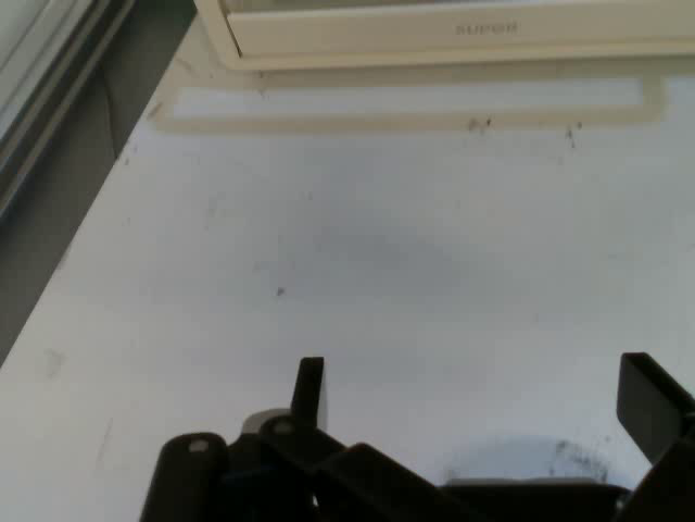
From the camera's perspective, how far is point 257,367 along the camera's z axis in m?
0.461

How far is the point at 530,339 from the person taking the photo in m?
0.441

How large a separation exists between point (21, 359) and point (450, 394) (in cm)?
31.5

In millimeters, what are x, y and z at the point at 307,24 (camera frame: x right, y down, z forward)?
(-31, -182, 509)

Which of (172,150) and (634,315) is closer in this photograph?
(634,315)

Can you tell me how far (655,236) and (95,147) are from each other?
0.528 metres

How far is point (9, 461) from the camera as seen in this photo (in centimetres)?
45.7

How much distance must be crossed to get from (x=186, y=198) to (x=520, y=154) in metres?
0.269

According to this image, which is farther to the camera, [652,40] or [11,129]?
[11,129]

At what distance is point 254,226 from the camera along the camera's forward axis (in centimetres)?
51.5

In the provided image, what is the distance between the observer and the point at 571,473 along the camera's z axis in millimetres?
400

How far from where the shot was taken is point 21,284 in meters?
0.583

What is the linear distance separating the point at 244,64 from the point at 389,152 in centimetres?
14.5

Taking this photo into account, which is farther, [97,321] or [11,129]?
[11,129]

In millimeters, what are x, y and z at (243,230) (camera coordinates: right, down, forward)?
(-82, -24, 515)

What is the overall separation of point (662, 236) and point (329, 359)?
0.812 ft

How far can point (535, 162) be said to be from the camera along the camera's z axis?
0.505 metres

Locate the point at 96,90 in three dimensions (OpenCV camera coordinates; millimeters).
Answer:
(-261, -176, 687)

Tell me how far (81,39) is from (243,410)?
43.4cm

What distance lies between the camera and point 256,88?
0.580m

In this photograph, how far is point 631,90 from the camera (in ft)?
1.714
